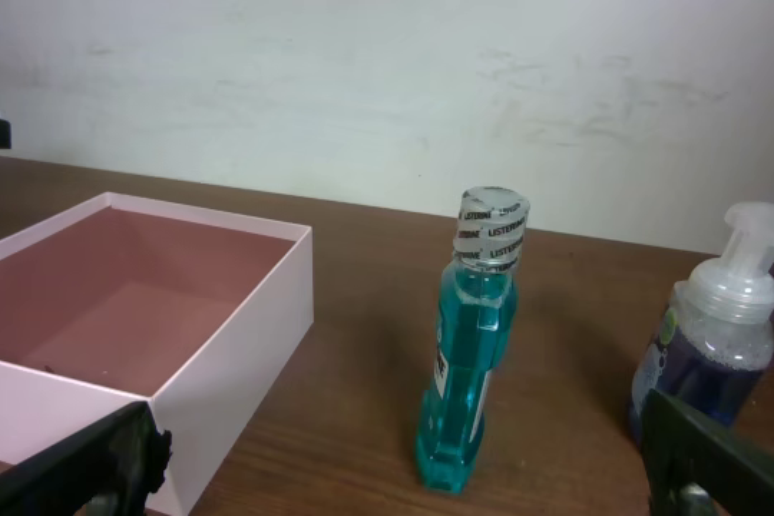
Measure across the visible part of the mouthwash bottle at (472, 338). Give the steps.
True span ≈ 3.3 cm
Edges: (437, 333), (506, 344)
Apparent span = √((506 - 437)² + (344 - 333)²) = 70 px
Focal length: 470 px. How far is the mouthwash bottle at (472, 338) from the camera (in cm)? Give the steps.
Distance = focal length × true span / apparent span = 470 × 3.3 / 70 = 22.2 cm
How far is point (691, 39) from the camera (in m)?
0.480
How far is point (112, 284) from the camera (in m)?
0.425
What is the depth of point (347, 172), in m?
0.632
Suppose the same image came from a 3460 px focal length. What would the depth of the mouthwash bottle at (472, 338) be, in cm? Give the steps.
Distance = focal length × true span / apparent span = 3460 × 3.3 / 70 = 163.1 cm
